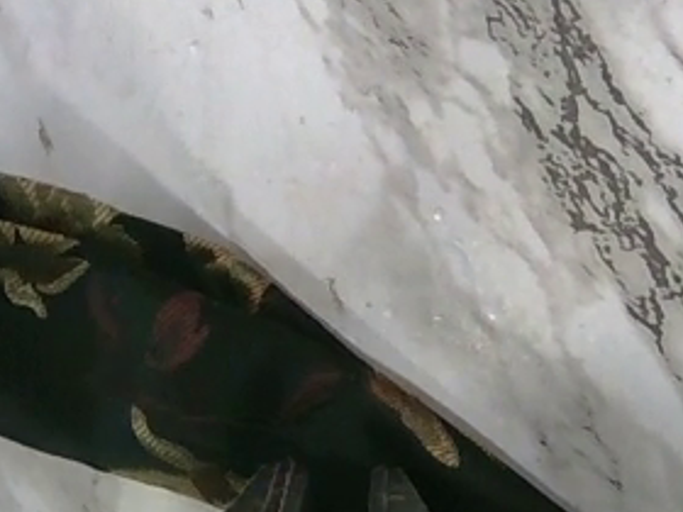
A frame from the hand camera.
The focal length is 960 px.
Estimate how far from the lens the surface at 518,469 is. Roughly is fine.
6 in.
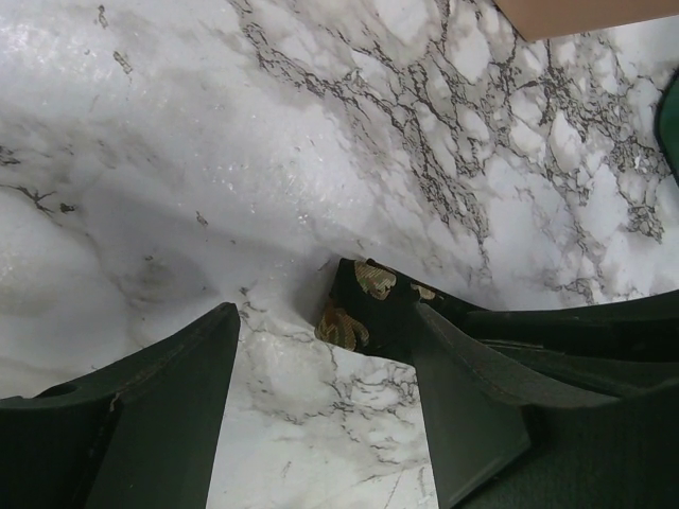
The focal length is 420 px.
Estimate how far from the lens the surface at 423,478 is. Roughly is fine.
10 in.
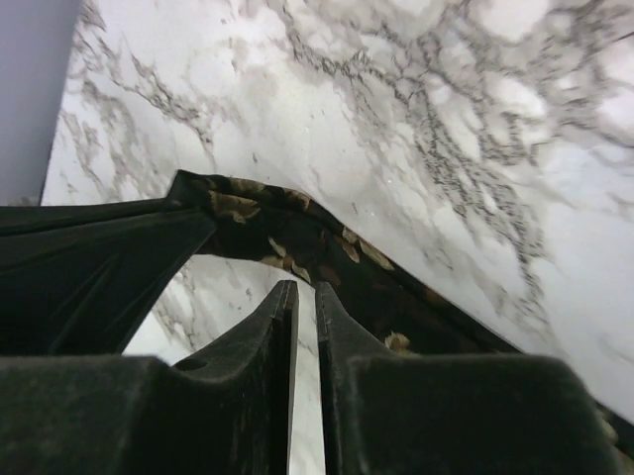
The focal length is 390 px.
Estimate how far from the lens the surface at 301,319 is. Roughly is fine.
9 in.
